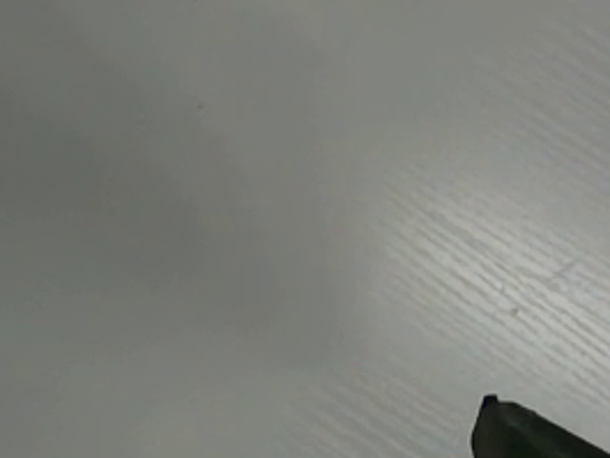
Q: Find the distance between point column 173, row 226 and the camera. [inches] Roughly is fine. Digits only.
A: 11
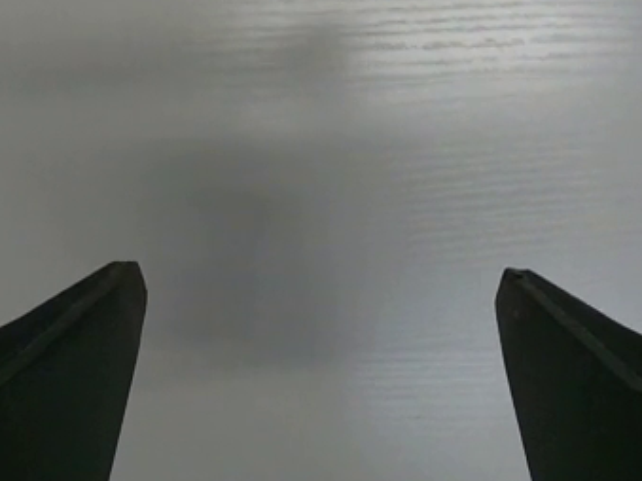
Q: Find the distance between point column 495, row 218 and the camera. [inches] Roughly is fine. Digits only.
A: 11
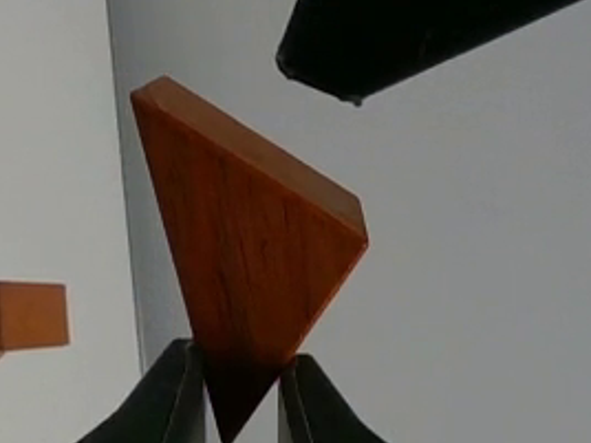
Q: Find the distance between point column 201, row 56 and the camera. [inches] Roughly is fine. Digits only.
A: 30
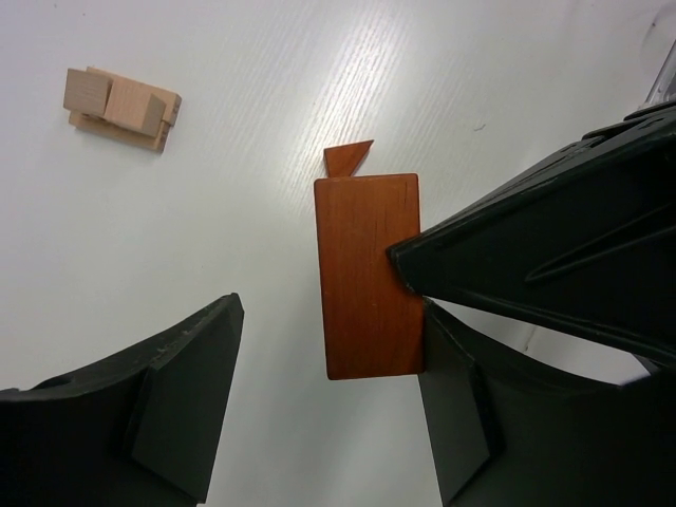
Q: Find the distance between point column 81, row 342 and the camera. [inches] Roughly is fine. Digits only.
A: 14
